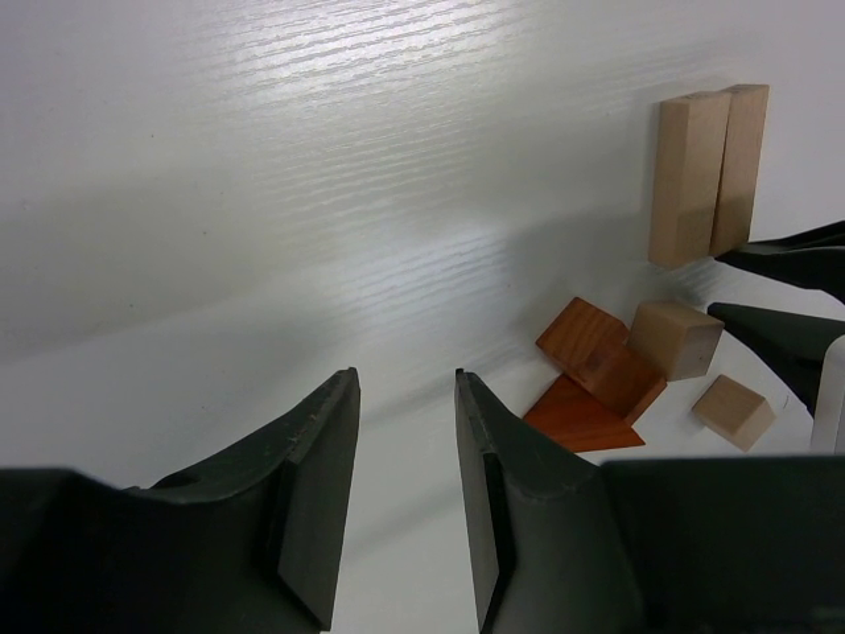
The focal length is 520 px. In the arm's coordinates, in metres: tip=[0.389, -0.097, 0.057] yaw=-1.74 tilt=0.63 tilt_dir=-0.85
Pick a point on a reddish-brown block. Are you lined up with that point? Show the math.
Reddish-brown block: at (568, 415)
Where the gripper would land if lowered vertically: (350, 319)
Gap right in the picture ≈ 0.100 m
Gap up in the picture ≈ -0.063 m
Picture right, in the arm's axes = (cos(yaw), sin(yaw)) = (cos(-1.74), sin(-1.74)) = (-0.168, -0.986)
Picture up, in the arm's axes = (-sin(yaw), cos(yaw)) = (0.986, -0.168)
Move = gap right * picture right + gap up * picture up = 0.100 * (-0.168, -0.986) + (-0.063) * (0.986, -0.168) = (-0.079, -0.088) m
Goal = tip + move = (0.389, -0.097) + (-0.079, -0.088) = (0.310, -0.185) m
Distance to move = sqrt((-0.079)^2 + (-0.088)^2) = 0.118 m
Lined up (within 0.02 m)? 0.118 >= 0.02, so no
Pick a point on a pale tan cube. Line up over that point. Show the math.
Pale tan cube: at (674, 333)
Where the gripper would land if lowered vertically: (350, 319)
Gap right in the picture ≈ 0.153 m
Gap up in the picture ≈ -0.029 m
Picture right, in the arm's axes = (cos(yaw), sin(yaw)) = (cos(-1.74), sin(-1.74)) = (-0.168, -0.986)
Picture up, in the arm's axes = (-sin(yaw), cos(yaw)) = (0.986, -0.168)
Move = gap right * picture right + gap up * picture up = 0.153 * (-0.168, -0.986) + (-0.029) * (0.986, -0.168) = (-0.054, -0.146) m
Goal = tip + move = (0.389, -0.097) + (-0.054, -0.146) = (0.335, -0.243) m
Distance to move = sqrt((-0.054)^2 + (-0.146)^2) = 0.156 m
Lined up to begin with (within 0.02 m)? 0.156 >= 0.02, so no
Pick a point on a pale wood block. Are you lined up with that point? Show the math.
Pale wood block: at (693, 119)
Where the gripper would land if lowered vertically: (350, 319)
Gap right in the picture ≈ 0.147 m
Gap up in the picture ≈ 0.068 m
Picture right, in the arm's axes = (cos(yaw), sin(yaw)) = (cos(-1.74), sin(-1.74)) = (-0.168, -0.986)
Picture up, in the arm's axes = (-sin(yaw), cos(yaw)) = (0.986, -0.168)
Move = gap right * picture right + gap up * picture up = 0.147 * (-0.168, -0.986) + 0.068 * (0.986, -0.168) = (0.042, -0.156) m
Goal = tip + move = (0.389, -0.097) + (0.042, -0.156) = (0.431, -0.253) m
Distance to move = sqrt(0.042^2 + (-0.156)^2) = 0.162 m
Lined up (within 0.02 m)? 0.162 >= 0.02, so no
